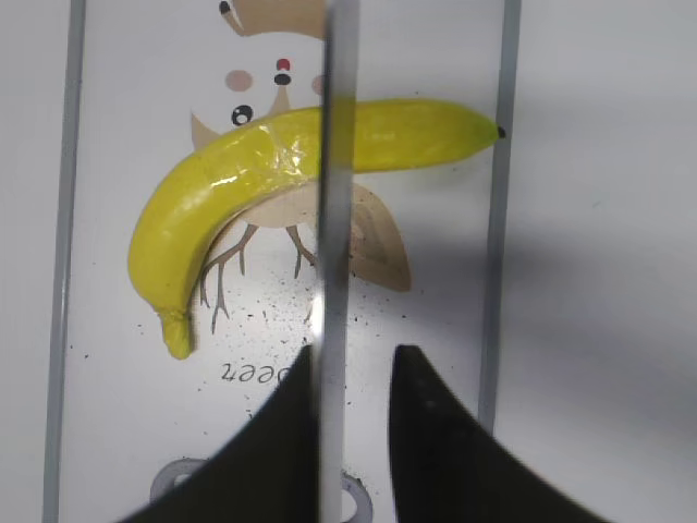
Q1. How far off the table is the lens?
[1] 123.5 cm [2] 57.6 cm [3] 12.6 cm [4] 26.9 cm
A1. [4]

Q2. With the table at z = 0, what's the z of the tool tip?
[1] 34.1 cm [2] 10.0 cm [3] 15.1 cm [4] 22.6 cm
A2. [3]

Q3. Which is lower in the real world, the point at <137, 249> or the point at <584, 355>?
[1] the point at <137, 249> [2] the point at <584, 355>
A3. [2]

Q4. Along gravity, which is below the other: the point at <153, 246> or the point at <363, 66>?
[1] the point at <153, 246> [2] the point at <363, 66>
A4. [2]

